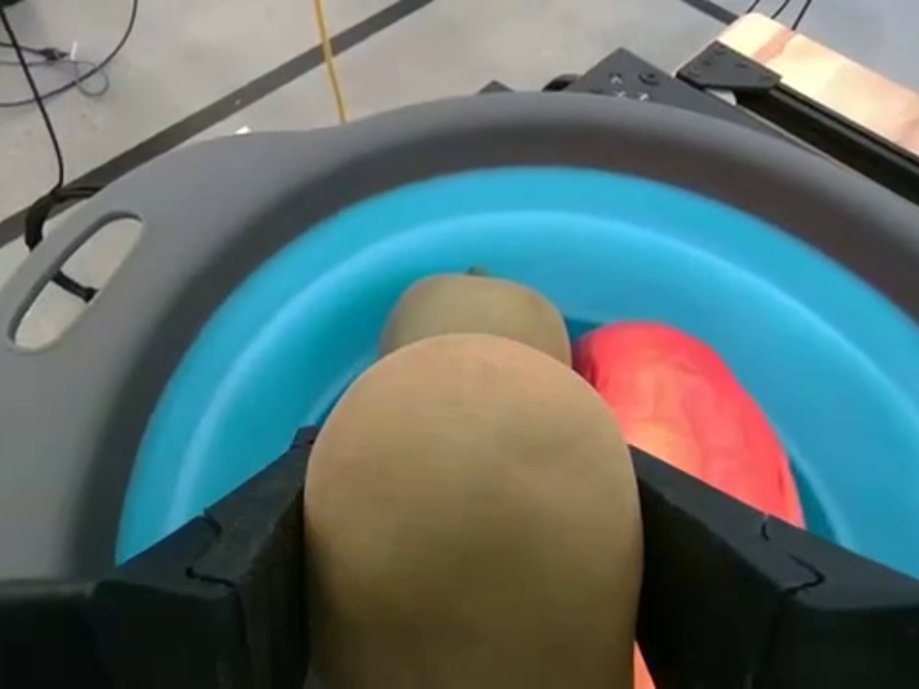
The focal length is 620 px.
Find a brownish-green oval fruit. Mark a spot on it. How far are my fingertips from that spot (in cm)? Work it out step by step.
Where the fingertips would meet: at (462, 459), depth ≈ 11.0 cm
Brownish-green oval fruit: at (473, 527), depth ≈ 7.5 cm
Forward = object depth - fingertip depth = 7.5 - 11.0 = -3.5 cm
Right of the fingertips ≈ -0.2 cm
Down from the fingertips ≈ 0.2 cm
Total distance = √(forward² + right² + down²) = √((-3.5)² + (-0.2)² + 0.2²) = 3.5 cm
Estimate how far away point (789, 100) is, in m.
0.469
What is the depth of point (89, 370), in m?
0.106
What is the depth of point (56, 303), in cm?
11.9
